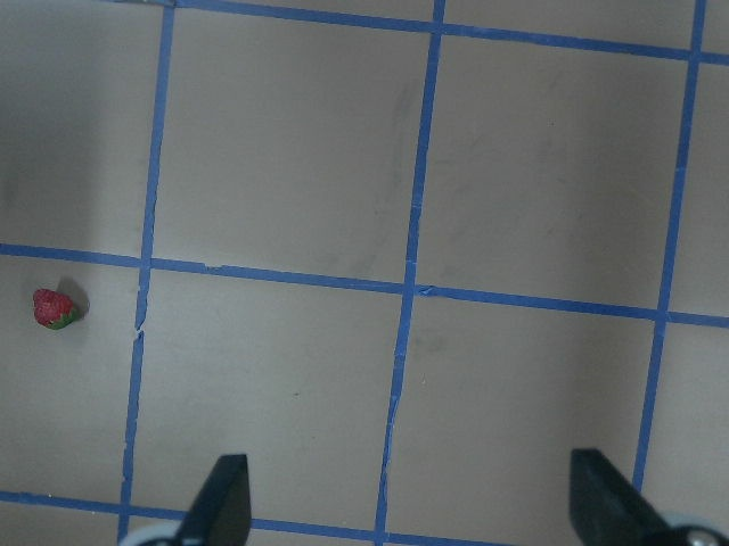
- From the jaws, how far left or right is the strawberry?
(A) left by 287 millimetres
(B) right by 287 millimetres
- A
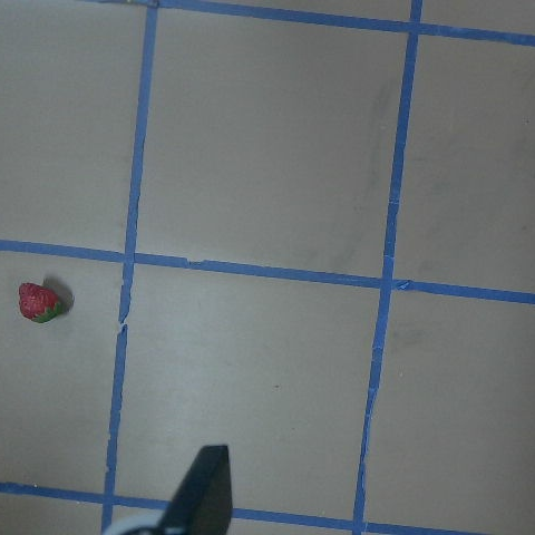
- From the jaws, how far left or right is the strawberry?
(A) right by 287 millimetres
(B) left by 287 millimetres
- B
